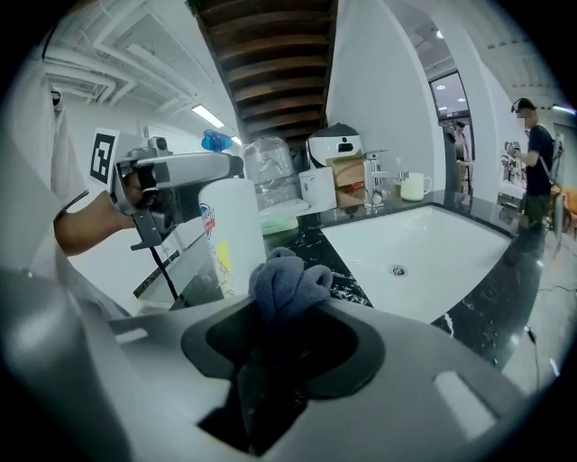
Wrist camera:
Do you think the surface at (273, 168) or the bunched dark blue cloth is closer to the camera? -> The bunched dark blue cloth.
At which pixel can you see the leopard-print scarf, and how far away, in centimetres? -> No leopard-print scarf in view.
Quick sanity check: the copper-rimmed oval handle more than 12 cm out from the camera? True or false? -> Not in frame.
